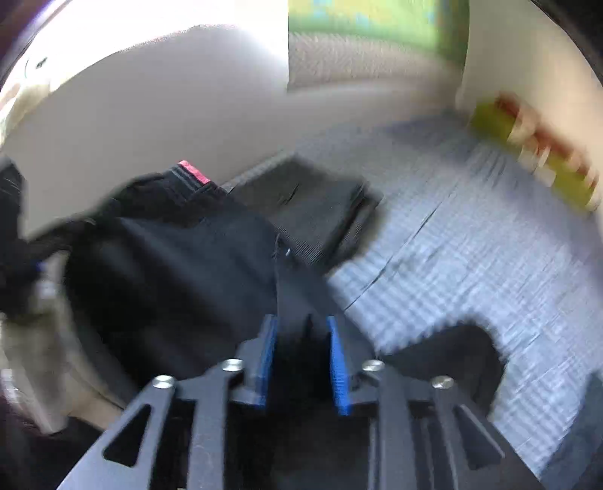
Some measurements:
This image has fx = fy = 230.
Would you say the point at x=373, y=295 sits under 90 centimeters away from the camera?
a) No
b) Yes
b)
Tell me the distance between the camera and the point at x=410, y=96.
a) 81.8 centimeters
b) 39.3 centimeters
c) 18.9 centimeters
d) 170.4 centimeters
a)
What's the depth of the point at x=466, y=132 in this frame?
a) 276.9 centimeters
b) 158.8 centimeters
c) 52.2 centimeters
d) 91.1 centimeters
d)
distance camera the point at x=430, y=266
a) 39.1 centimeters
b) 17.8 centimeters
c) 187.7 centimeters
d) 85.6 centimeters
a)
